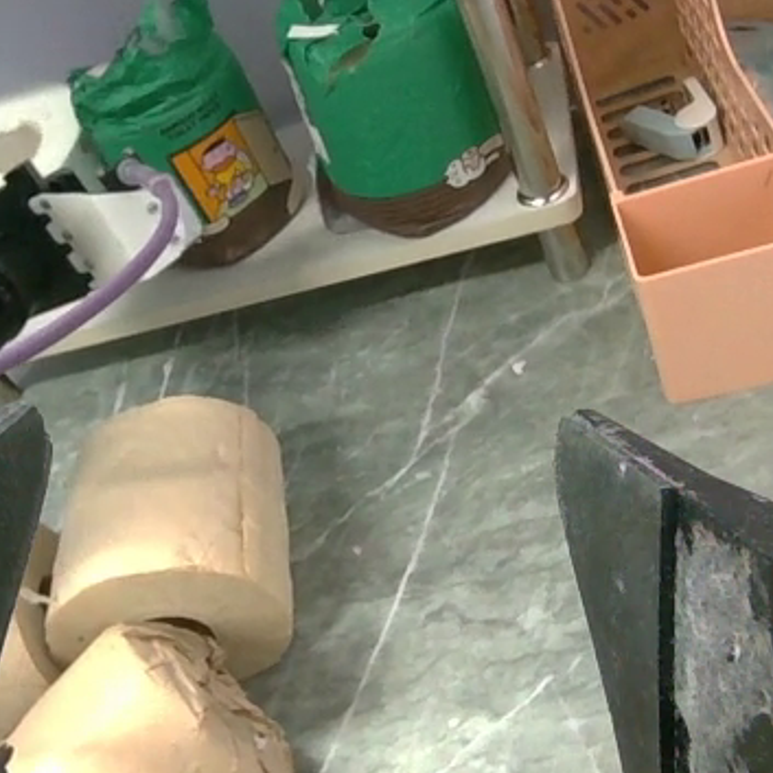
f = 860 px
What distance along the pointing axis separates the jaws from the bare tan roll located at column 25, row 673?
Moving straight along its axis, the tool tip reaches the level of the bare tan roll located at column 25, row 673 after 4 cm.
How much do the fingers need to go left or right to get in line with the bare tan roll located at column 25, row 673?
The arm's lateral step to align the jaws with the bare tan roll located at column 25, row 673 is 14 cm to the left.
